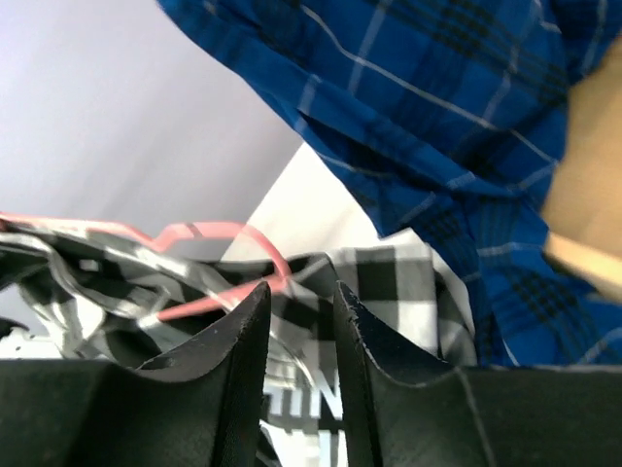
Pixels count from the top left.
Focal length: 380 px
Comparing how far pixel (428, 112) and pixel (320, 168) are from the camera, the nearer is pixel (428, 112).
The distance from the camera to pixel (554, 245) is 11 in.
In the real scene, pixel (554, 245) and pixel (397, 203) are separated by 5 in, point to point.
